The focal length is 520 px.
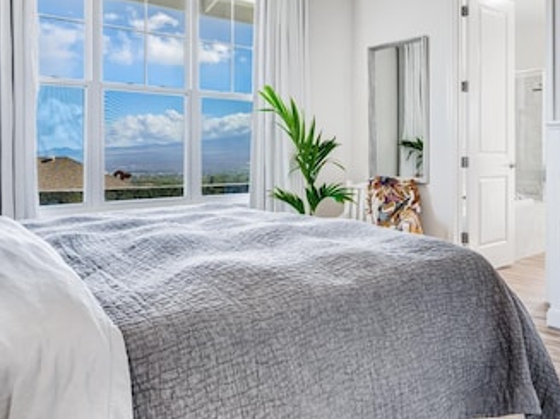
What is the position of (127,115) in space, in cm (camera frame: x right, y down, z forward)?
(-104, -66, 367)

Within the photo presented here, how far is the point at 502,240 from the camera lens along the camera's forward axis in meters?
4.34

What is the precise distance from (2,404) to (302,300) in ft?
1.97

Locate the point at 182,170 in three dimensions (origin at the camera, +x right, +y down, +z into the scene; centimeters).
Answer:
(-70, -30, 393)

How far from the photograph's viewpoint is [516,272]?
429 centimetres

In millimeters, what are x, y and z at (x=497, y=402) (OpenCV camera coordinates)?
(651, 571, 1564)

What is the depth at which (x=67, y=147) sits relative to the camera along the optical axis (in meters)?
3.47

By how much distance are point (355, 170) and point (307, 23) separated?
137 cm

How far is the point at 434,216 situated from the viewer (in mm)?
4114

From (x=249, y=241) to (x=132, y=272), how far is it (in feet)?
1.52

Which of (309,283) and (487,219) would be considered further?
(487,219)

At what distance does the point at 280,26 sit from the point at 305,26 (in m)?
0.25

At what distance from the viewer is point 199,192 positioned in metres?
4.00

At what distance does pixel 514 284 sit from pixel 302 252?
295cm

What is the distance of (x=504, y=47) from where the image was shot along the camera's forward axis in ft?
13.8

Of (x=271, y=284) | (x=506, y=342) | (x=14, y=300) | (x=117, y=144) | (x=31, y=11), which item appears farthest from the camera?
(x=117, y=144)

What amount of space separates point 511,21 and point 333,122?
179 cm

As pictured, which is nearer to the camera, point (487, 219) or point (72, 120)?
point (72, 120)

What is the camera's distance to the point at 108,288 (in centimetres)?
128

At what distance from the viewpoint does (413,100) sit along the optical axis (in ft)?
13.9

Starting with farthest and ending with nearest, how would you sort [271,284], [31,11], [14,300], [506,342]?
[31,11] > [506,342] > [271,284] > [14,300]

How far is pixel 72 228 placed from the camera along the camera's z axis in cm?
210

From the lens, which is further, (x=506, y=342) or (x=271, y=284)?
(x=506, y=342)
